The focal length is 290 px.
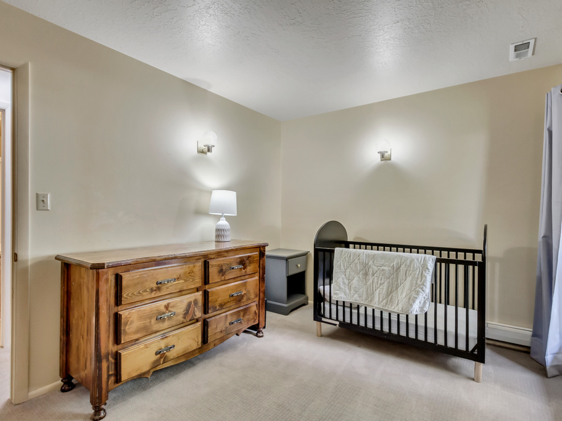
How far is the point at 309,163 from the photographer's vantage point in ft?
11.9

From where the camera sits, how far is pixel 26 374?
1.80 meters

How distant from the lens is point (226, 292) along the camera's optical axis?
227 cm

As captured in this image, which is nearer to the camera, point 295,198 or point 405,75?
point 405,75

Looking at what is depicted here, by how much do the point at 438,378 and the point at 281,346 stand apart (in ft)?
3.76

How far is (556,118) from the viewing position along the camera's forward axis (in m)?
1.96

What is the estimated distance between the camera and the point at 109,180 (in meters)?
2.17

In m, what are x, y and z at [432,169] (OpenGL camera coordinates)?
(1.47, 0.39, -2.77)

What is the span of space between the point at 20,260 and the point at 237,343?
1.58 meters

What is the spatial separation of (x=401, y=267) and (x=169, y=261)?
1571 millimetres

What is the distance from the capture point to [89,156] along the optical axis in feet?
6.77

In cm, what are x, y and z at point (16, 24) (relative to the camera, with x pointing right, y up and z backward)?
(-152, 107, -176)

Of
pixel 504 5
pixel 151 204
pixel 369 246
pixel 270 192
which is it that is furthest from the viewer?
pixel 270 192

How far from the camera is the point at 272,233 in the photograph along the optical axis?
3711 mm

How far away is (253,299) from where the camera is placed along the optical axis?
100 inches

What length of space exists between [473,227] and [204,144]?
102 inches

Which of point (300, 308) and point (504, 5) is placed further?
point (300, 308)

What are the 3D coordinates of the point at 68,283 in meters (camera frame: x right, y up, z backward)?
(-1.30, -0.45, -1.86)

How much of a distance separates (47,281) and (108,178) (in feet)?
2.48

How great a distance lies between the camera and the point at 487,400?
5.46 ft

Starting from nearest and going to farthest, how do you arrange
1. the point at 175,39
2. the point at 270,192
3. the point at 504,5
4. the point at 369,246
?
the point at 504,5 < the point at 175,39 < the point at 369,246 < the point at 270,192

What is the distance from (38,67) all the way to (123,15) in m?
0.61
